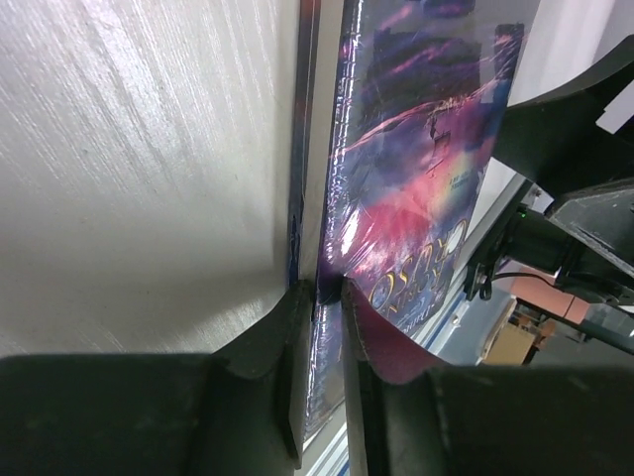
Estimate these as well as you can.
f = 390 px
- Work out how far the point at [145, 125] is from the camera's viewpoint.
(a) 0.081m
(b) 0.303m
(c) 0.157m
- (a) 0.081m
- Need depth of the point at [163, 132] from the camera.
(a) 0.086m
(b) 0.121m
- (a) 0.086m
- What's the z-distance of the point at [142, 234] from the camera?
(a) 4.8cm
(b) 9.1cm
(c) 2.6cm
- (b) 9.1cm
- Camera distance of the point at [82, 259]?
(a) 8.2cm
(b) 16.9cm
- (a) 8.2cm
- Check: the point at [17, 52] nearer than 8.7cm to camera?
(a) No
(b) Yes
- (b) Yes
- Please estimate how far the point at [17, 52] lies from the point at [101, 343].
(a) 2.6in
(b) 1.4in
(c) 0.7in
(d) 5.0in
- (a) 2.6in
